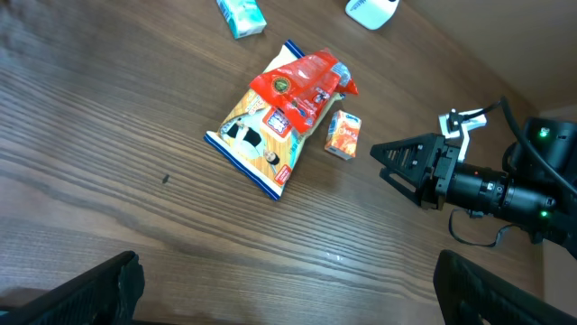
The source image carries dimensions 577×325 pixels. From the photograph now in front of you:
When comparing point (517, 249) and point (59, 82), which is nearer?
point (59, 82)

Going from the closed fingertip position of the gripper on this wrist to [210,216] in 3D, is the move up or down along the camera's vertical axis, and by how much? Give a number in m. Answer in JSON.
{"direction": "down", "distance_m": 0.039}

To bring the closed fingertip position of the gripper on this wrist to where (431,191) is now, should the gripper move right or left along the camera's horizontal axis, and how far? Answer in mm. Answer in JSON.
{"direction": "right", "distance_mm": 183}

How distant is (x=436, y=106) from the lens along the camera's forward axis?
68.0 centimetres

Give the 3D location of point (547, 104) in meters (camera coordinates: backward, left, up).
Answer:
(-0.912, -0.814, 0.185)

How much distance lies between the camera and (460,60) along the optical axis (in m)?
0.76

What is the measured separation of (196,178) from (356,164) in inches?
11.29

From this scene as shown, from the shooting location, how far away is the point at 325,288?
18.45 inches

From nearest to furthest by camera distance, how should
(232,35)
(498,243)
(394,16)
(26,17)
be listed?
(26,17) < (232,35) < (394,16) < (498,243)

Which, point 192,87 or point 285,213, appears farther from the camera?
point 285,213

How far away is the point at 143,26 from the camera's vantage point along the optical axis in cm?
39.5

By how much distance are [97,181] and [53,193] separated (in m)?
0.04

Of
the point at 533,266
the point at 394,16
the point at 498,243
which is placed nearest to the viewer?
the point at 394,16

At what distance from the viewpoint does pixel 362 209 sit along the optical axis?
529 mm

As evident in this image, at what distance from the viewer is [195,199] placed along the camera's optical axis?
0.40 m

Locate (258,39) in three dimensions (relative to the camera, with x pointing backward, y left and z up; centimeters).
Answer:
(-47.9, 5.1, 20.3)

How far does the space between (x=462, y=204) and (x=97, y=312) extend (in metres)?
0.38

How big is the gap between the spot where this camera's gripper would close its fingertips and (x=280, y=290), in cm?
37.1

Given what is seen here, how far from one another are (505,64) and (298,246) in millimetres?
792

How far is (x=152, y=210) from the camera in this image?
36.9cm

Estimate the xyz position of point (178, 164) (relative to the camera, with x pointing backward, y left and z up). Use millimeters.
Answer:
(-391, 149, -2)

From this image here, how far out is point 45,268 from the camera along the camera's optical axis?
0.31 meters

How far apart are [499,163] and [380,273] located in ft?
1.68

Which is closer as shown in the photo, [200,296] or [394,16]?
[200,296]

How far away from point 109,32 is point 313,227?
396 millimetres

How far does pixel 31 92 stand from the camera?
0.33 meters

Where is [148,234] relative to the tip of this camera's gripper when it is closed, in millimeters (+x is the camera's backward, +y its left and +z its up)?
(-267, 175, -55)
